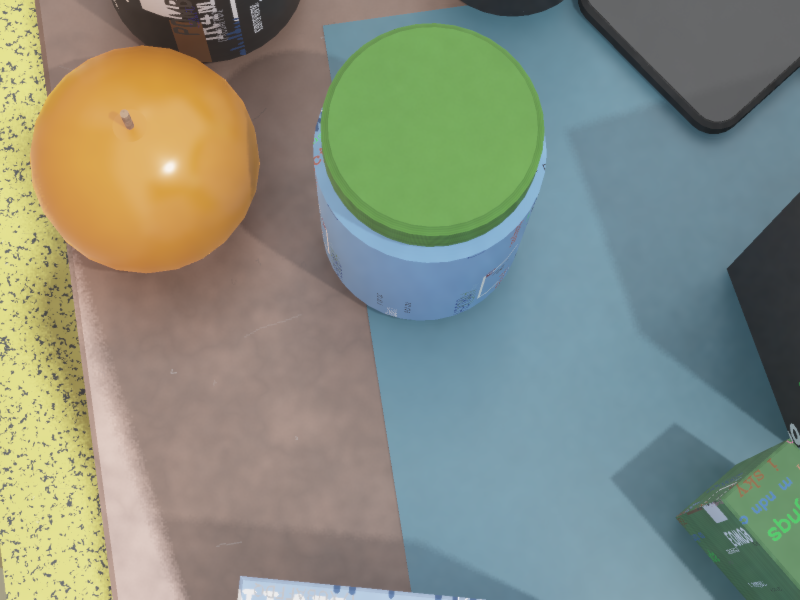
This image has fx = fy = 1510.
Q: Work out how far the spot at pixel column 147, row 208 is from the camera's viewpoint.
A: 436 mm.
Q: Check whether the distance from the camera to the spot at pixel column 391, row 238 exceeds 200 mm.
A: Yes.
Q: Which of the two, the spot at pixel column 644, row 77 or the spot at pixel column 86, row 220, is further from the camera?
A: The spot at pixel column 644, row 77.
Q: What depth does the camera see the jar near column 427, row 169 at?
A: 393 mm.
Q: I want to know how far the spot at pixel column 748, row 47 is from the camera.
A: 502 mm.
